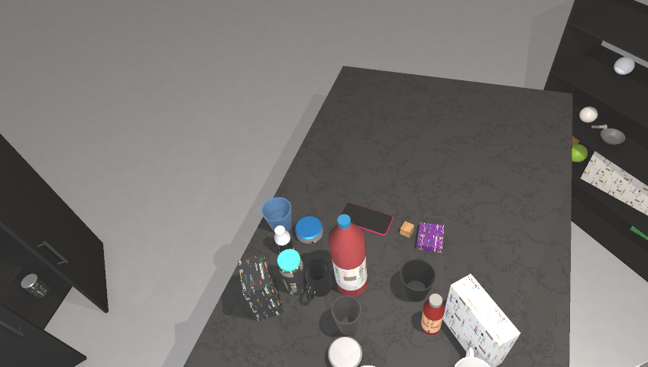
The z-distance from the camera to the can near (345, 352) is 1.07 m.
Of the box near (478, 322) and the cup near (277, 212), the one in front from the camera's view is the box.
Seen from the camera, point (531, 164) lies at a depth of 1.43 m.
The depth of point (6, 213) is 1.50 m.
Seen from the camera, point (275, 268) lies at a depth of 1.28 m.
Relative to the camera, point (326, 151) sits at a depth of 1.57 m.
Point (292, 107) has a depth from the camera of 2.82 m.
